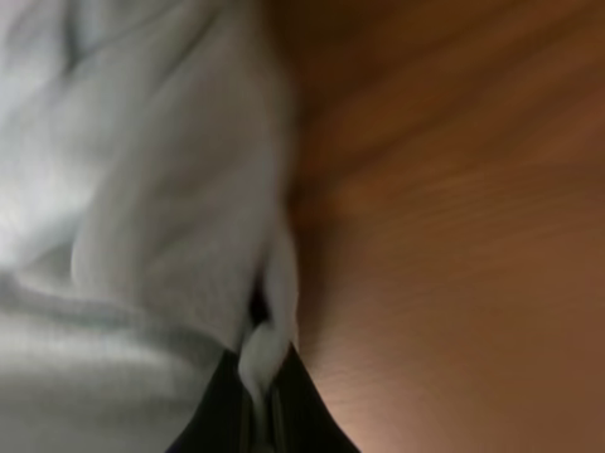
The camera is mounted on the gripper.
**Say the move that gets the fingers lined up with the cloth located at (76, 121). Report lengths in cm. Answer in JSON. Count right and up as positive.**
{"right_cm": -6.7, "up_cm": 4.4}

**Along the approach axis only, how far from the fingertips to the cloth, in cm? Answer in JSON.**
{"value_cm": 7.8}

